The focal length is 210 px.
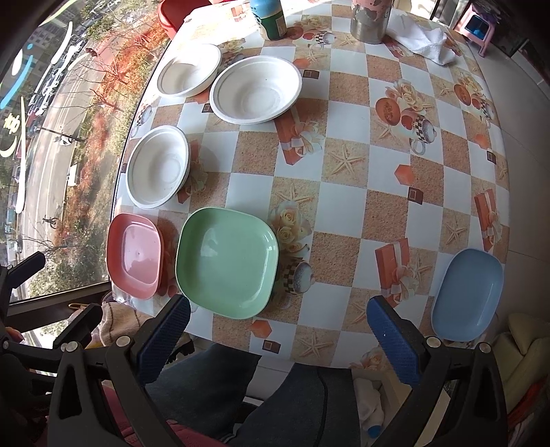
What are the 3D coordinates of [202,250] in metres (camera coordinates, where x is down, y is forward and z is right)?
(0.028, 0.291, -0.104)

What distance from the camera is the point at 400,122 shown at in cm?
24.2

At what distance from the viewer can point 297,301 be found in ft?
0.889

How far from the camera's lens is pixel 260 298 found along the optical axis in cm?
26.7

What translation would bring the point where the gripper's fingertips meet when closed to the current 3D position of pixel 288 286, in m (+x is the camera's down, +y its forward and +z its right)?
(0.038, 0.144, 0.018)

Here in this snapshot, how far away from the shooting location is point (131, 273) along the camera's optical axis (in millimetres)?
320

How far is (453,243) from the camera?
229 mm

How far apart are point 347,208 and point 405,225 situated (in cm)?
8.8

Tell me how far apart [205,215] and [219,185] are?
0.050 metres

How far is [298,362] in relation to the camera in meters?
0.269

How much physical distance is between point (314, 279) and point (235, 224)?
12.8 cm

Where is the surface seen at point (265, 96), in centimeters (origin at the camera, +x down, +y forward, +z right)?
(-20.8, 27.5, -1.3)

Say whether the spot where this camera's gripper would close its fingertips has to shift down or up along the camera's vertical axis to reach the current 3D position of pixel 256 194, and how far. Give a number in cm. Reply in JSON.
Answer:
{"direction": "up", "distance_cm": 8.7}

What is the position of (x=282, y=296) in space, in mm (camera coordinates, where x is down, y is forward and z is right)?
(88, 275, 11)

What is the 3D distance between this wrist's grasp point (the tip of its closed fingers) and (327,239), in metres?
0.154

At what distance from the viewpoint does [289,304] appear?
0.273 metres

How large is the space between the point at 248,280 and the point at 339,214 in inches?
5.92

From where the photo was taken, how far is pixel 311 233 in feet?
0.882

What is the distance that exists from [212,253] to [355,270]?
199 millimetres

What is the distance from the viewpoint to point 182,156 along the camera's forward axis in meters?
0.293

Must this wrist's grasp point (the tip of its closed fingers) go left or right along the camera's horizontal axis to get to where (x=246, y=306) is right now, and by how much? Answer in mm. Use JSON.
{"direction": "left", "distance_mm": 39}

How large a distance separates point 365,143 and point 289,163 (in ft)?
0.369
